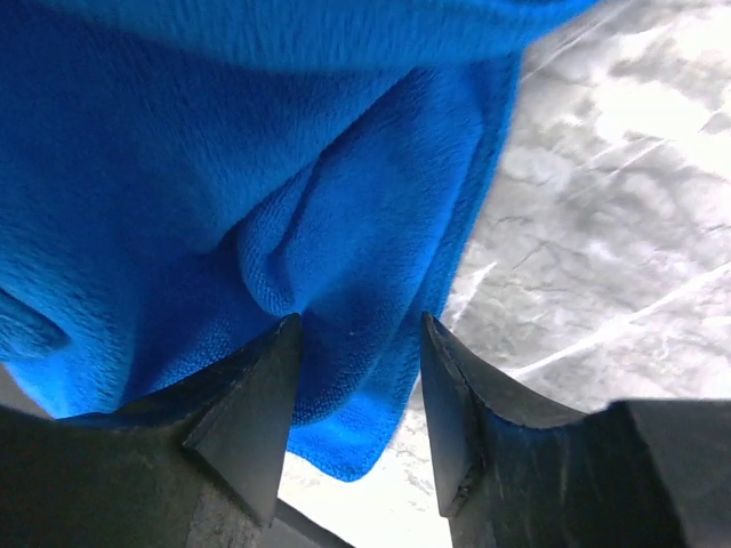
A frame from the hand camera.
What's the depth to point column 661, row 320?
approximately 5.3 in

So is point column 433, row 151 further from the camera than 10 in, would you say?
no

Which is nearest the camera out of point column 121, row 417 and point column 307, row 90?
point column 121, row 417

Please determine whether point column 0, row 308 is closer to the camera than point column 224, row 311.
yes

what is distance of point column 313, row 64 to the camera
approximately 3.9 in

